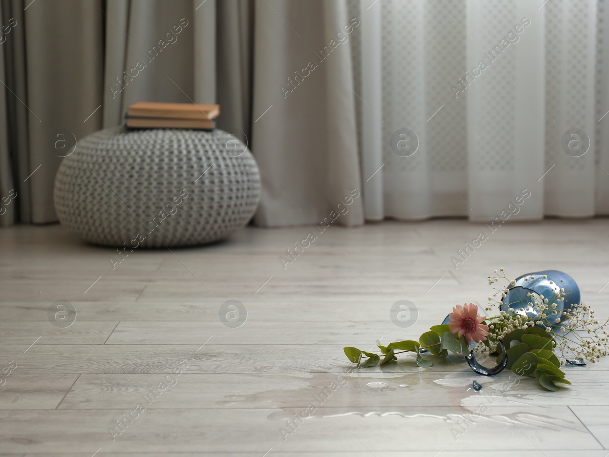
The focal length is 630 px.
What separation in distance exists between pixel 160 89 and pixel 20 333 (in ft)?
4.42

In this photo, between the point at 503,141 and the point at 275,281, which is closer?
the point at 275,281

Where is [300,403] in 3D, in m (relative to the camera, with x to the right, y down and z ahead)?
(0.00, 0.21, 0.77)

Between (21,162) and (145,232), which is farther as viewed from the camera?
(21,162)

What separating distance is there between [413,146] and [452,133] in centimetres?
16

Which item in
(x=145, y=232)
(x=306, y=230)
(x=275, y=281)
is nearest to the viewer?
(x=275, y=281)

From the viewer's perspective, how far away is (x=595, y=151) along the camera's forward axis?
2.24 meters

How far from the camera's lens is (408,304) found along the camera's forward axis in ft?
3.95

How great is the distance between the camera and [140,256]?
1711mm

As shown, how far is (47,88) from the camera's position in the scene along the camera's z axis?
2.27 metres

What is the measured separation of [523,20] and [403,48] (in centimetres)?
41

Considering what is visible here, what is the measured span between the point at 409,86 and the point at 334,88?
0.97 feet

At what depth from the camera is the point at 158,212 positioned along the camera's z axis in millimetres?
1718

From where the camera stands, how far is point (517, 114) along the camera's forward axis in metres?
2.19

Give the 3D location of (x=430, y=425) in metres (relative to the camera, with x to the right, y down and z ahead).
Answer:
(0.14, 0.22, 0.70)

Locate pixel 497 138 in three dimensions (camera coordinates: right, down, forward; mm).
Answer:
(686, -321, 2233)

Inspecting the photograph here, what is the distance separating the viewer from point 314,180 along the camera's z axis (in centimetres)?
227

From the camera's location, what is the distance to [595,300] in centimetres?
120

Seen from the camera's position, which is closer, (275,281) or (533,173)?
(275,281)

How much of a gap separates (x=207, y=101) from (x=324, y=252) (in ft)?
2.31

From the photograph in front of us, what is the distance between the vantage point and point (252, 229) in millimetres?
2175

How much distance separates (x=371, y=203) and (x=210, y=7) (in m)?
0.85

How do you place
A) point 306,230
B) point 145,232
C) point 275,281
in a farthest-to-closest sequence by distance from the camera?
1. point 306,230
2. point 145,232
3. point 275,281
